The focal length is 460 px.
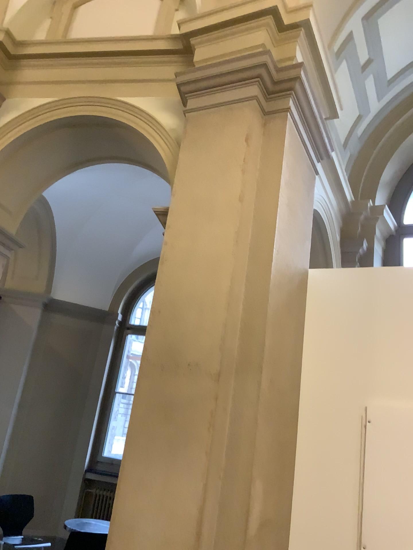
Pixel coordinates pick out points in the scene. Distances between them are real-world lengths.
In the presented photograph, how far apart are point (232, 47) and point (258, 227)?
1498 millimetres

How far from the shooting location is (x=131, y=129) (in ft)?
12.5

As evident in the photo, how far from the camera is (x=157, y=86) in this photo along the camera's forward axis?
3.80m

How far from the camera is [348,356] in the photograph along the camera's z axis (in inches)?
132

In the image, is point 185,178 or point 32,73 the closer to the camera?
point 185,178

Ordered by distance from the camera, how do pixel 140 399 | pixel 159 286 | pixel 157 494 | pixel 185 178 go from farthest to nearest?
1. pixel 185 178
2. pixel 159 286
3. pixel 140 399
4. pixel 157 494

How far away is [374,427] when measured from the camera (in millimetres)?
3092

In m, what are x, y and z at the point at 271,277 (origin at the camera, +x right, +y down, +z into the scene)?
(0.40, 0.02, 2.90)

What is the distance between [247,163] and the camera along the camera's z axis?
299cm

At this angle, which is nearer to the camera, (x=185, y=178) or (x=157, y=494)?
(x=157, y=494)

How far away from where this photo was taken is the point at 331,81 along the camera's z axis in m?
3.82

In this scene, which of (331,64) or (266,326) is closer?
(266,326)

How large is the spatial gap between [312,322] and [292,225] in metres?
0.78

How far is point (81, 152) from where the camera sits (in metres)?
4.26

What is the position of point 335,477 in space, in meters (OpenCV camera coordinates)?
(0.87, 1.38, 3.11)

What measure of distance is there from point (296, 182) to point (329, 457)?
2.00 metres

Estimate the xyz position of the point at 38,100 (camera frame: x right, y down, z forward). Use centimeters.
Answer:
(-145, -148, 396)

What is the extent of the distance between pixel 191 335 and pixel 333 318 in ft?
4.36

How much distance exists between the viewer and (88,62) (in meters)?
3.93

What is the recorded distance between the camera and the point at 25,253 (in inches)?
180

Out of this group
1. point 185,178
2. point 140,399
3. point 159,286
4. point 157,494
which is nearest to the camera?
point 157,494

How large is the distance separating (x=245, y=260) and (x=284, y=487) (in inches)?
59.9

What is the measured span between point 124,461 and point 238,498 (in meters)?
0.68
